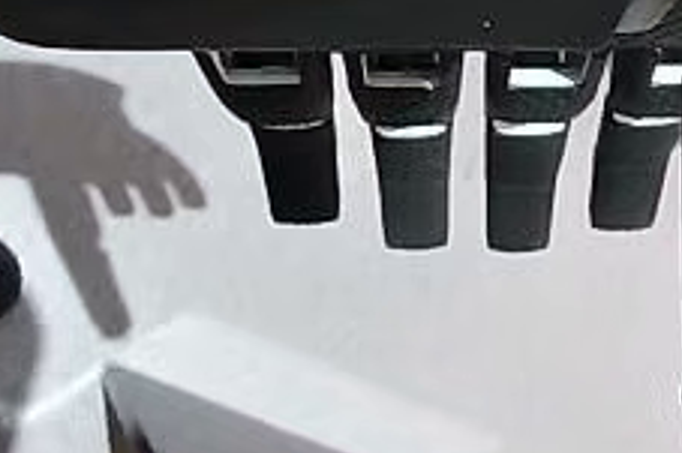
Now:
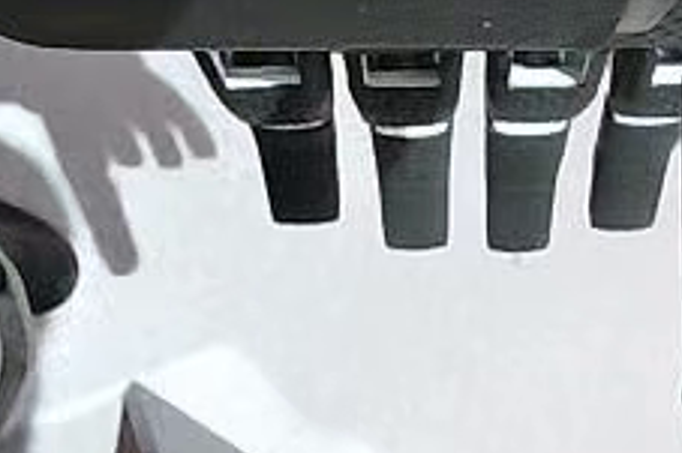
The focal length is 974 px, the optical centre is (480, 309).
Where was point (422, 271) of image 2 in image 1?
hidden
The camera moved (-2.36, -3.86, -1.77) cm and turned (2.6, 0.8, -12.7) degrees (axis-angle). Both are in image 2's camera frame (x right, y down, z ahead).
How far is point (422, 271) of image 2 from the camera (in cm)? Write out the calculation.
Same point in image 1: hidden, so can't triangulate
Estimated depth: about 76.4 cm
